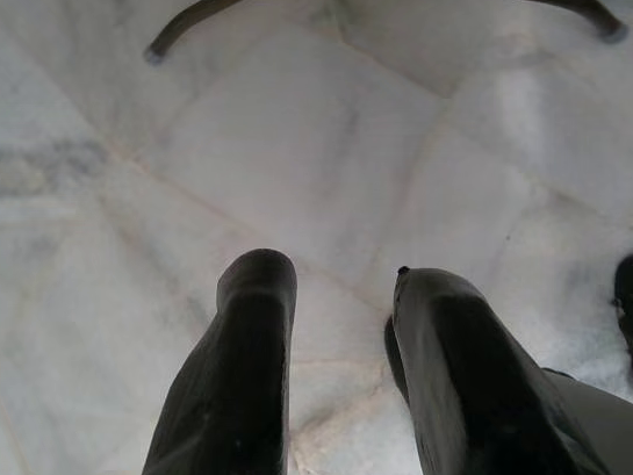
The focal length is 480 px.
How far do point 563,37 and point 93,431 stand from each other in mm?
829

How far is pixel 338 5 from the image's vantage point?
2.118 feet

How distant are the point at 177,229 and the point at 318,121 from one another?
0.807 ft

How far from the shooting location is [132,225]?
654mm

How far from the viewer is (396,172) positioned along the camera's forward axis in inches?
24.61

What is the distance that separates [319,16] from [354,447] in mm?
581

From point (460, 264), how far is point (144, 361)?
44.8 centimetres

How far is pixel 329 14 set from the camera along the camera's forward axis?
646mm

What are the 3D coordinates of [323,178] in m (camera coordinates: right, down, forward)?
(0.009, -0.080, 0.634)

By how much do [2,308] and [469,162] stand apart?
27.14 inches

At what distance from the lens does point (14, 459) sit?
660mm

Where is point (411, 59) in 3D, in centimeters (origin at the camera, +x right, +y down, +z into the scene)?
(12.8, -24.0, 63.1)

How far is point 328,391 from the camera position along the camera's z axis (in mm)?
617

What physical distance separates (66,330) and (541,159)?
2.259 ft

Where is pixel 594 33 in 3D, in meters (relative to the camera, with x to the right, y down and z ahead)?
(0.359, -0.265, 0.608)

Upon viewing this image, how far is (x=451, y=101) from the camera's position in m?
0.623

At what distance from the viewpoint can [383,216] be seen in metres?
0.624

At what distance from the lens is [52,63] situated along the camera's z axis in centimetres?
68.1
